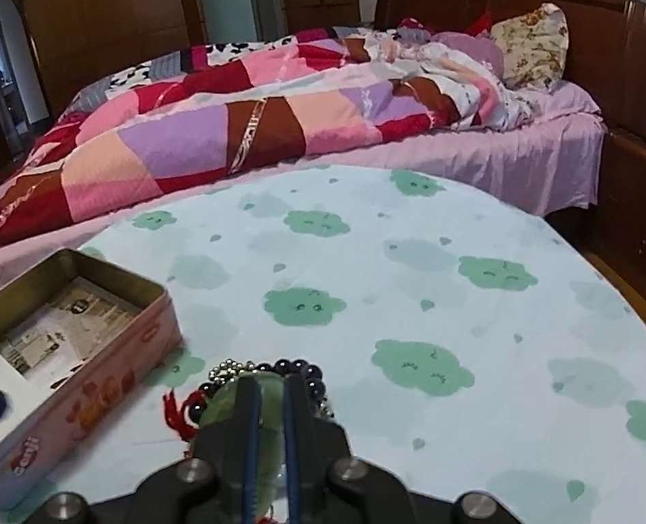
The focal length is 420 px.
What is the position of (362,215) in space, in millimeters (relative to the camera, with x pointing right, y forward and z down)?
(41, 428, -48)

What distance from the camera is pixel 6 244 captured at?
753mm

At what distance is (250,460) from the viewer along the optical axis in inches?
3.15

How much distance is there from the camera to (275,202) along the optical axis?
46.4 cm

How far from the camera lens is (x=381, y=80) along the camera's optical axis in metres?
1.134

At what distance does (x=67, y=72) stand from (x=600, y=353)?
3.495 meters

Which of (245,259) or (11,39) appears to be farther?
(11,39)

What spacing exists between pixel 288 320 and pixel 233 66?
1.070 meters

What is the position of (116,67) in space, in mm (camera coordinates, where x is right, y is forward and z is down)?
(-1540, 2697, -1541)

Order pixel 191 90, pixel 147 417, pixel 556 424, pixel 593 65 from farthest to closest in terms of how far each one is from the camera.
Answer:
1. pixel 593 65
2. pixel 191 90
3. pixel 147 417
4. pixel 556 424

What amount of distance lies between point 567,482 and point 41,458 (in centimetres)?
31.4

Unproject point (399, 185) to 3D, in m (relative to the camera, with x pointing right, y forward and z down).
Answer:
(0.088, 0.464, -0.087)

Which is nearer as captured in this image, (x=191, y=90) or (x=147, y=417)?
(x=147, y=417)

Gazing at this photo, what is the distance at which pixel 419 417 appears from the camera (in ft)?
0.780

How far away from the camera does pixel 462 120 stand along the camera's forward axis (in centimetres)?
108.6

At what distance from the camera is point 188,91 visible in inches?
42.20

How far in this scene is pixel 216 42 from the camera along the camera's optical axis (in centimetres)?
350.7

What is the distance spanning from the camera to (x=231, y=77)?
1.120m

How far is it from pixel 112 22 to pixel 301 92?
2491mm

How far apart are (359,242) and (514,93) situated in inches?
45.16

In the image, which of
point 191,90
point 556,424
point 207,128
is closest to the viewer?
point 556,424

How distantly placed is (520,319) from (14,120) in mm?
4900

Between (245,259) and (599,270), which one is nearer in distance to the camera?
(245,259)
